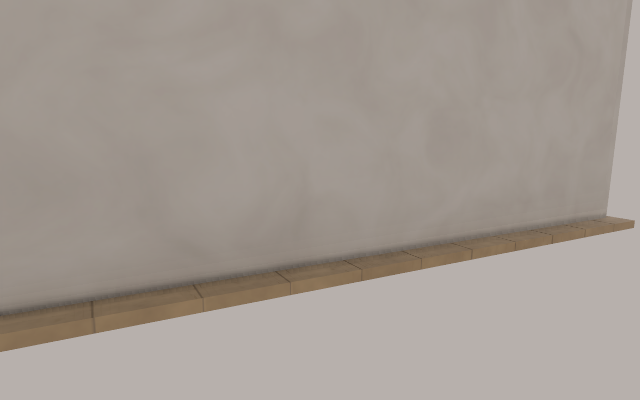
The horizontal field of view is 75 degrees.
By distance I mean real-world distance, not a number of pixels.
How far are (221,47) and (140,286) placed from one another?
0.86 m

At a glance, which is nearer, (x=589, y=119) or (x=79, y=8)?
(x=79, y=8)

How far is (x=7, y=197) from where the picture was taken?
1197 mm

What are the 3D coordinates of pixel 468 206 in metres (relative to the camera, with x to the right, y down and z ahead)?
(0.765, 0.033, 2.141)

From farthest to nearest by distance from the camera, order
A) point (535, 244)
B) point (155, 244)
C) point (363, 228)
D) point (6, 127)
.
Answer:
point (535, 244) → point (363, 228) → point (155, 244) → point (6, 127)

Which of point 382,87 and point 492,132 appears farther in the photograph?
point 492,132

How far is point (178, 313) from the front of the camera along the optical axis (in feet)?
4.42

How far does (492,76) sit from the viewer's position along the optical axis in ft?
6.86

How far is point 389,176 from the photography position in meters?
1.86

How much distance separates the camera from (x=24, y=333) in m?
1.15

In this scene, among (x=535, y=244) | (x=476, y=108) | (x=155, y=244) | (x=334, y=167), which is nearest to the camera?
(x=155, y=244)

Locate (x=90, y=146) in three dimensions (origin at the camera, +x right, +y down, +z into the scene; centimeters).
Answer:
(-70.6, -16.5, 128.0)

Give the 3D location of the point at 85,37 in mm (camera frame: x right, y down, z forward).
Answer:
(-695, -482, 1233)

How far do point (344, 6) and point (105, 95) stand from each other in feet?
3.09

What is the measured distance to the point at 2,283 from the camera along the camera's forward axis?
1221mm

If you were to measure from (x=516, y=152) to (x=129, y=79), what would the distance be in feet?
6.33

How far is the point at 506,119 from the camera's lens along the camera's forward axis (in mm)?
2187

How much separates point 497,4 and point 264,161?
1429 mm

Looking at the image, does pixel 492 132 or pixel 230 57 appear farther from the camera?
pixel 492 132

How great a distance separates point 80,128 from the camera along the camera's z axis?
4.135ft

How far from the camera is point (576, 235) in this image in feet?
7.93

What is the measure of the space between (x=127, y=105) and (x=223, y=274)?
0.67 m

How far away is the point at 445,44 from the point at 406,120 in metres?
0.41
